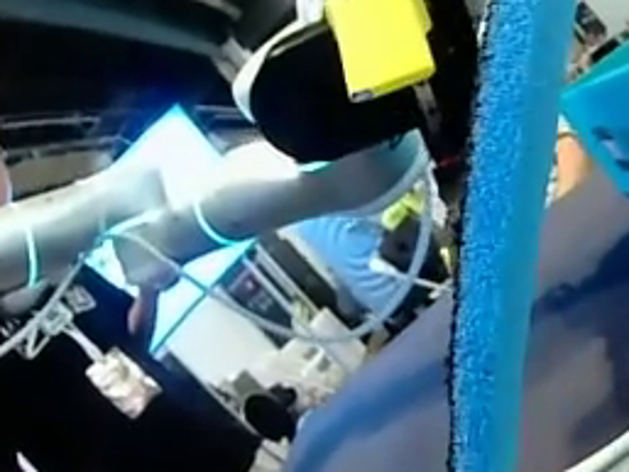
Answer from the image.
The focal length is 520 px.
Given the surface at x=600, y=382 and the insole at x=510, y=201, return the one closer to the camera. Tell me briefly.
The insole at x=510, y=201 is closest.
What margin of depth does the surface at x=226, y=448 have over the surface at x=578, y=191? Tell me briefly.
24.3 centimetres, approximately.
I'd like to know which is nearer the camera: the surface at x=275, y=297 or the surface at x=172, y=128. Tell me briefly.
The surface at x=172, y=128 is closer to the camera.
What's the z-distance of the surface at x=192, y=343 from the camera? Tell me briefly.
Its depth is about 421.7 centimetres.
